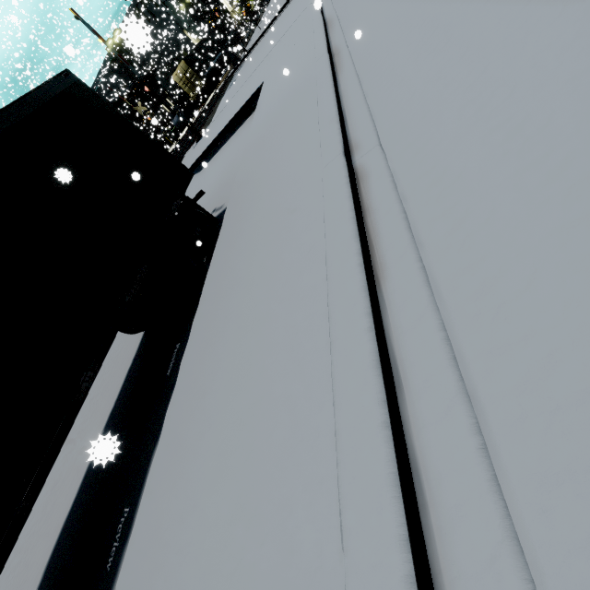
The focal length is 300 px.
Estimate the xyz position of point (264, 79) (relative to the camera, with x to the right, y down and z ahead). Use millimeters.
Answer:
(-1218, -8488, 11633)

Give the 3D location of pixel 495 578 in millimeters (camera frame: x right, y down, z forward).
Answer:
(852, 1204, 1253)

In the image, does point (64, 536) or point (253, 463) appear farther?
point (64, 536)

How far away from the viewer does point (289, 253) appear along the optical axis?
136 inches

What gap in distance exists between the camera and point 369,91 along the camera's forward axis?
4.80m

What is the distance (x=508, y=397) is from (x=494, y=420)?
0.15 meters

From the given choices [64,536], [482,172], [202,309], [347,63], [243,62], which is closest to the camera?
[482,172]

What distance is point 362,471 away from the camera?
1.63m

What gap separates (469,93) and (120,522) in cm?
670

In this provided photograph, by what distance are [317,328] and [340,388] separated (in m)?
0.62

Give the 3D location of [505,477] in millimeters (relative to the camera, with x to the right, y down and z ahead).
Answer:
(1031, 895, 1443)

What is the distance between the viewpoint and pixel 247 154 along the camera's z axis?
736 centimetres

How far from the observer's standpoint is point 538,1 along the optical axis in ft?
9.86

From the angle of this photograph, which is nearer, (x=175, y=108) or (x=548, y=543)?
(x=548, y=543)

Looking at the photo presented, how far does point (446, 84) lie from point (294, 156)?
7.67 feet

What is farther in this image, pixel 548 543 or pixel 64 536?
pixel 64 536

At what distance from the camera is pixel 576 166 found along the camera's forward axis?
1.95 meters

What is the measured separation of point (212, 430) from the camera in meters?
2.79

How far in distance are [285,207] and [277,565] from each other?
12.2 ft

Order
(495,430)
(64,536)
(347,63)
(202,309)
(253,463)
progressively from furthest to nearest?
(347,63), (64,536), (202,309), (253,463), (495,430)

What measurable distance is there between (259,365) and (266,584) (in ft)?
4.87

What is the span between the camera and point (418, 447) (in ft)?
5.56

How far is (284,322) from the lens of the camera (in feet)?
9.36
